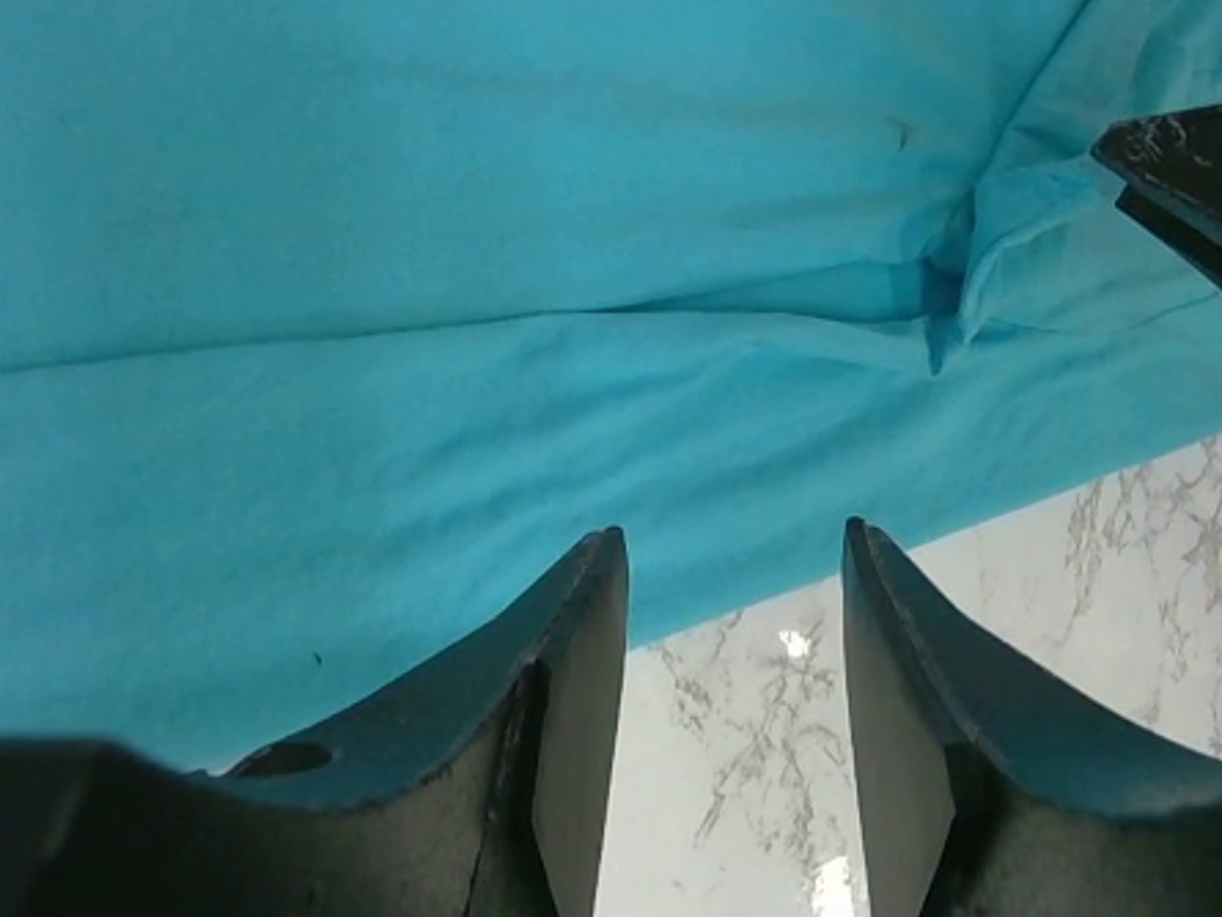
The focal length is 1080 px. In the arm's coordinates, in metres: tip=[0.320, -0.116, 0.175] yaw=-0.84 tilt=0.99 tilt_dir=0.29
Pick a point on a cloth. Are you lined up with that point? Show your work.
Cloth: pixel (319, 262)
Spot straight below the gripper: (403, 480)
Error right in the picture ~ -0.021 m
Error up in the picture ~ 0.056 m
Picture right, in the arm's axes = (cos(yaw), sin(yaw)) = (cos(-0.84), sin(-0.84)) = (0.667, -0.745)
Picture up, in the arm's axes = (-sin(yaw), cos(yaw)) = (0.745, 0.667)
Move = error right * picture right + error up * picture up = -0.021 * (0.667, -0.745) + 0.056 * (0.745, 0.667) = (0.028, 0.053) m
New position = tip + move = (0.320, -0.116) + (0.028, 0.053) = (0.348, -0.063) m
Distance to move = sqrt(0.028**2 + 0.053**2) = 0.060 m
Lined up (within 0.02 m)? 0.060 >= 0.02, so no
